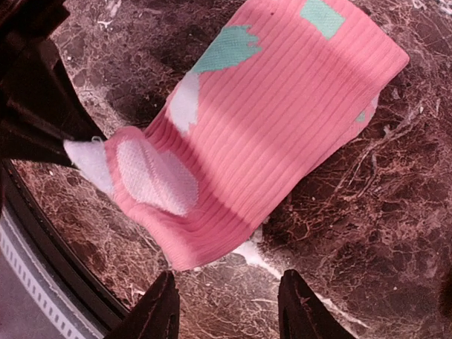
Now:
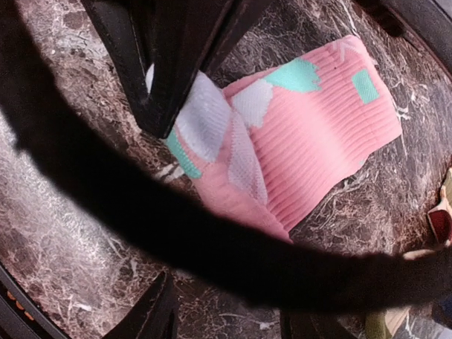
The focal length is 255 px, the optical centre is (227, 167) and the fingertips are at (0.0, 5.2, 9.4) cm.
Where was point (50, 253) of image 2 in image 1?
[111, 253]
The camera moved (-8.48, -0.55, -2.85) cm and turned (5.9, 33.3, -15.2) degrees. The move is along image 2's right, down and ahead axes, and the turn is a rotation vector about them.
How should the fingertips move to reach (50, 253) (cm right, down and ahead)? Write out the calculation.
In image 1: (111, 253)
Lens distortion: large, but it has little effect on this depth
Corrected for the turn = (111, 253) rotated by (-5.9, -33.3, 15.2) degrees = (-247, 272)
Disparity in x = -247 - 50 = -297 px
Pixels from centre = -247 - 227 = -474 px
Depth = (focal length · move right - pixels from centre · move ahead) / disparity = (255 · (-8.48) - (-474) · (-2.85)) / (-297) = (-2162.4 - 1350.9) / (-297) = -3513.3 / (-297) = 11.8 cm
Right of the camera ≈ -10.3 cm
Down from the camera ≈ 5.0 cm
From the fingertips = (right, down, depth) - fingertips = (-10.3, 5.0, 11.8) - (0.0, 5.2, 9.4) = (-10.3, -0.2, 2.4) cm
Between the fingers? no
